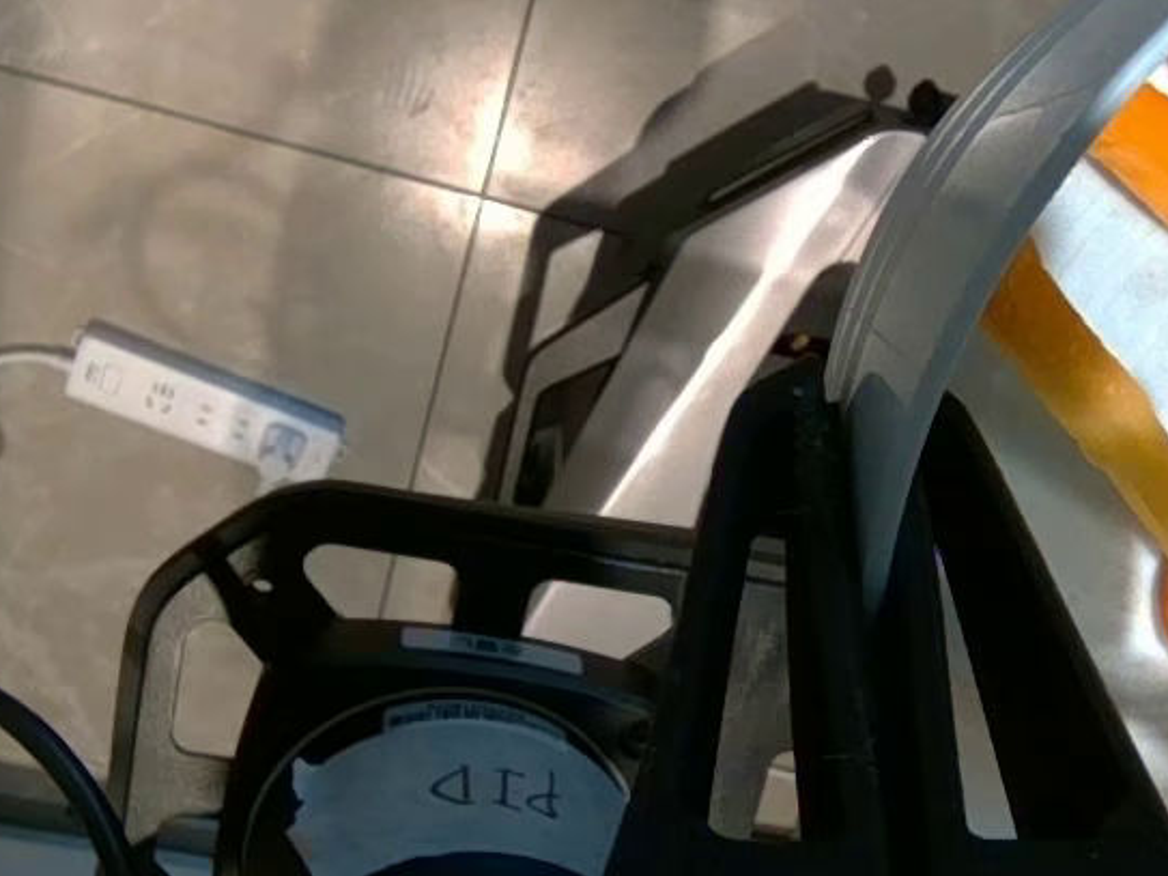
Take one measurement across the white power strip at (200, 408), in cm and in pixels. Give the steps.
Physical span ~ 21.2 cm
Edges: (74, 359), (335, 461)
Apparent span = sqrt((335 - 74)**2 + (461 - 359)**2) = 280 px
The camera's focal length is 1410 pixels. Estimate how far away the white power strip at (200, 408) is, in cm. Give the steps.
Depth = focal length * physical span / apparent span = 1410 * 21.2 / 280 = 106.8 cm
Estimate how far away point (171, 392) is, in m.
1.103
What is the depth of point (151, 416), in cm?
111.0
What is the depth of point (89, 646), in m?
1.224
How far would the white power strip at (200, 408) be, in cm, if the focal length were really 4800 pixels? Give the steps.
Depth = focal length * physical span / apparent span = 4800 * 21.2 / 280 = 363.4 cm
